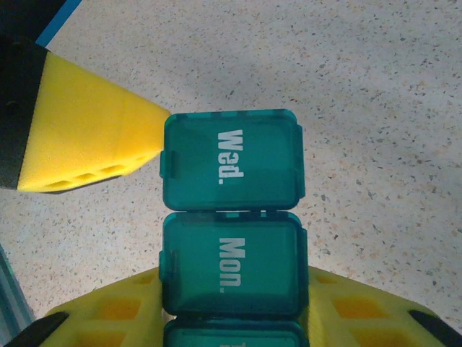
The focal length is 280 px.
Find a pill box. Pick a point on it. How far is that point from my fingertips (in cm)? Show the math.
Where the fingertips would meet: at (236, 281), depth ≈ 9.3 cm
Pill box: at (236, 160), depth ≈ 7.9 cm
Forward = object depth − fingertip depth = 7.9 − 9.3 = -1.4 cm
Right of the fingertips ≈ 0.0 cm
Down from the fingertips ≈ -3.9 cm
Distance = √(forward² + right² + down²) = √((-1.4)² + 0.0² + (-3.9)²) = 4.1 cm
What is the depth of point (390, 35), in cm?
22.9
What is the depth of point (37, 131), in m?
0.107
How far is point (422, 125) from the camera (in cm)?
19.6
